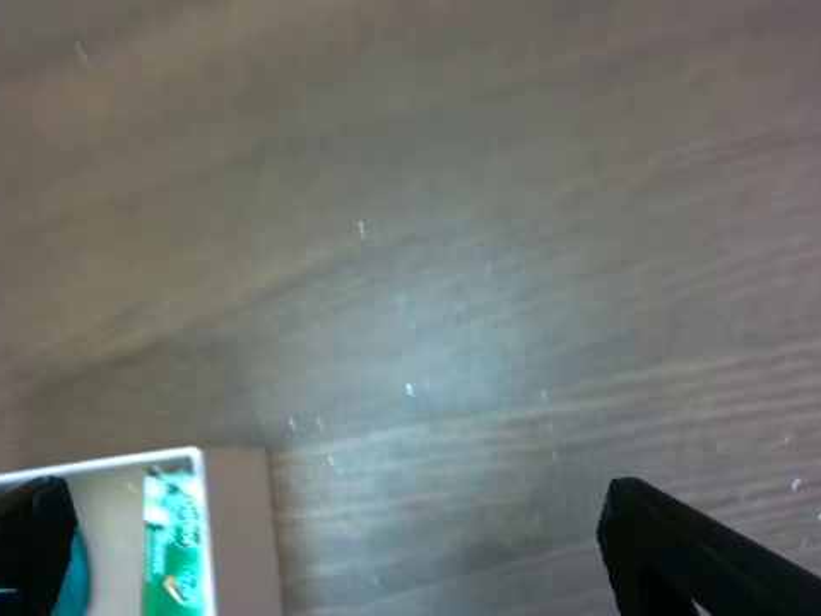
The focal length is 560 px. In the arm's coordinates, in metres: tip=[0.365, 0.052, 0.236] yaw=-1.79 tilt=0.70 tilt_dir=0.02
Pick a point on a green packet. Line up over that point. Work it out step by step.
Green packet: at (171, 493)
Going straight down, the gripper lands at: (409, 466)
Gap right in the picture ≈ -0.137 m
Gap up in the picture ≈ -0.016 m
Picture right, in the arm's axes = (cos(yaw), sin(yaw)) = (cos(-1.79), sin(-1.79)) = (-0.217, -0.976)
Picture up, in the arm's axes = (-sin(yaw), cos(yaw)) = (0.976, -0.217)
Move = gap right × picture right + gap up × picture up = -0.137 × (-0.217, -0.976) + (-0.016) × (0.976, -0.217) = (0.014, 0.137) m
Goal = tip + move = (0.365, 0.052) + (0.014, 0.137) = (0.379, 0.189) m
Length of the move = √(0.014² + 0.137²) = 0.138 m
Lined up before moving (within 0.02 m)? 0.138 ≥ 0.02, so no
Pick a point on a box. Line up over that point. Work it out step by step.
Box: at (240, 580)
Going straight down, the gripper lands at: (409, 466)
Gap right in the picture ≈ -0.079 m
Gap up in the picture ≈ -0.052 m
Picture right, in the arm's axes = (cos(yaw), sin(yaw)) = (cos(-1.79), sin(-1.79)) = (-0.217, -0.976)
Picture up, in the arm's axes = (-sin(yaw), cos(yaw)) = (0.976, -0.217)
Move = gap right × picture right + gap up × picture up = -0.079 × (-0.217, -0.976) + (-0.052) × (0.976, -0.217) = (-0.034, 0.088) m
Goal = tip + move = (0.365, 0.052) + (-0.034, 0.088) = (0.331, 0.140) m
Length of the move = √((-0.034)² + 0.088²) = 0.094 m
Lined up before moving (within 0.02 m)? 0.094 ≥ 0.02, so no
